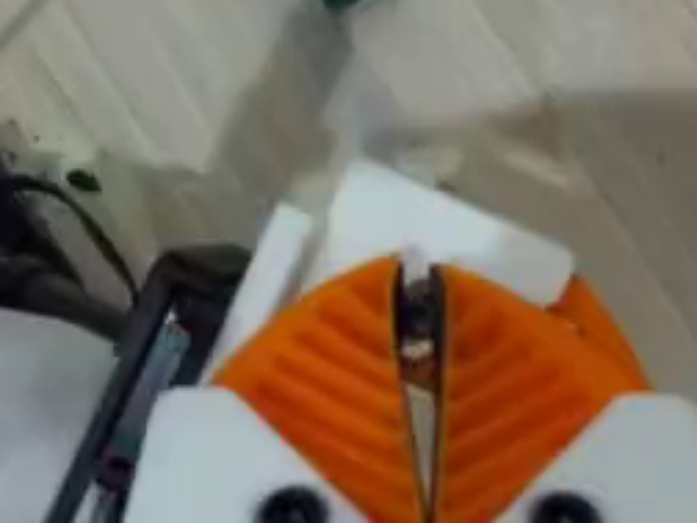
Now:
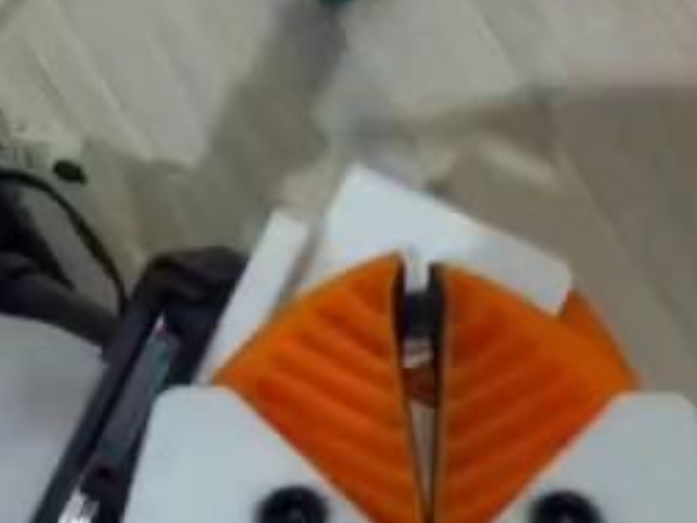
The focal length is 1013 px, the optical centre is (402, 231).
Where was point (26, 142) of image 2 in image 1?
[40, 152]
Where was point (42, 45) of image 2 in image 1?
[54, 56]
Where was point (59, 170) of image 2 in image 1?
[73, 179]
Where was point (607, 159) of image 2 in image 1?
[612, 154]
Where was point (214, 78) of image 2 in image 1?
[223, 84]
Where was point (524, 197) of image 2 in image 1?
[531, 195]
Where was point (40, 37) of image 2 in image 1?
[51, 48]
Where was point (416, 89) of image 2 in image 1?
[422, 90]
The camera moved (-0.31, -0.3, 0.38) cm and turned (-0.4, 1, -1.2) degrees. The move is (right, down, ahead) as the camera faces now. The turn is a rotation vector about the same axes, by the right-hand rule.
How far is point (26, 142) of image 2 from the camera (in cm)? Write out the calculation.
Same point in image 1: (40, 152)
Lens distortion: small
Without the rotation = (40, 152) rotated by (0.4, -1, 1.2) degrees = (22, 137)
Parallax in y = 137 - 142 = -5 px, too small to triangulate
Estimated depth: about 40.8 cm
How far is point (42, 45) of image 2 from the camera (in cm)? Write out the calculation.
Same point in image 1: (54, 56)
Lens distortion: small
Without the rotation = (54, 56) rotated by (0.4, -1, 1.2) degrees = (38, 40)
Parallax in y = 40 - 45 = -5 px, too small to triangulate
Estimated depth: about 40.2 cm
